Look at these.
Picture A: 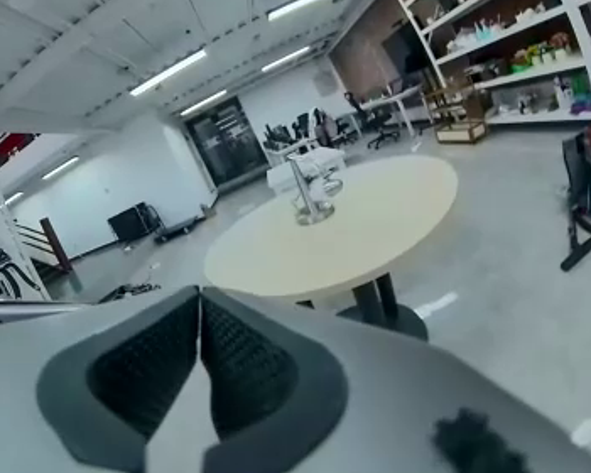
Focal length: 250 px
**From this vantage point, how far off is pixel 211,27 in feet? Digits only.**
8.8

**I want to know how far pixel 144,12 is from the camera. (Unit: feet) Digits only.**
5.2

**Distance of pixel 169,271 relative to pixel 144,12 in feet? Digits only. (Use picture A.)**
10.6

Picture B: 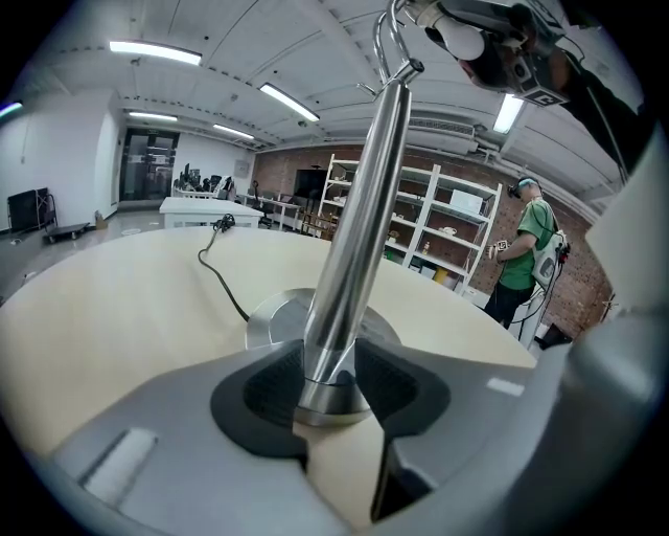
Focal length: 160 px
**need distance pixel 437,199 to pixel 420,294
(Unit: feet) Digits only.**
10.1

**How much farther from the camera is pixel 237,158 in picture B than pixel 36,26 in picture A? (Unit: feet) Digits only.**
12.0

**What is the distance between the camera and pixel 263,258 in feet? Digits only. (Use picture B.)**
1.0

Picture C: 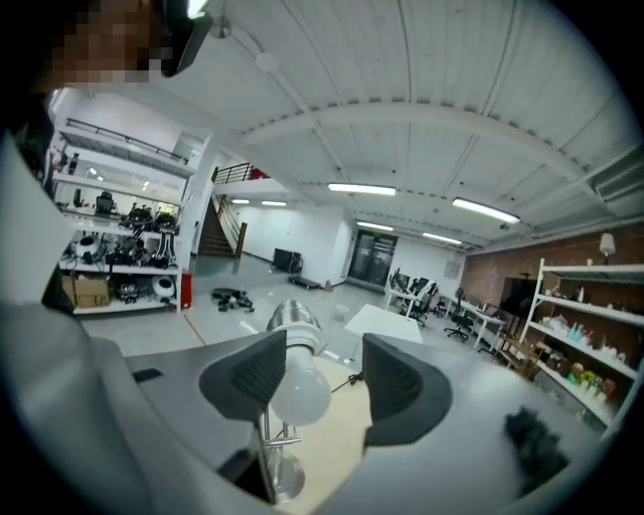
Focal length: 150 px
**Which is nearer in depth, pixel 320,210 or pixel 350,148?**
pixel 350,148

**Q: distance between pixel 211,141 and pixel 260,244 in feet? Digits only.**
13.6

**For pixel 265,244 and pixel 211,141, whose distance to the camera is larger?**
pixel 265,244

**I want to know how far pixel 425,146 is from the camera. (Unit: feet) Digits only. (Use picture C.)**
4.9

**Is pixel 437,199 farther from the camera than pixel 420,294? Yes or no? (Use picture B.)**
Yes.

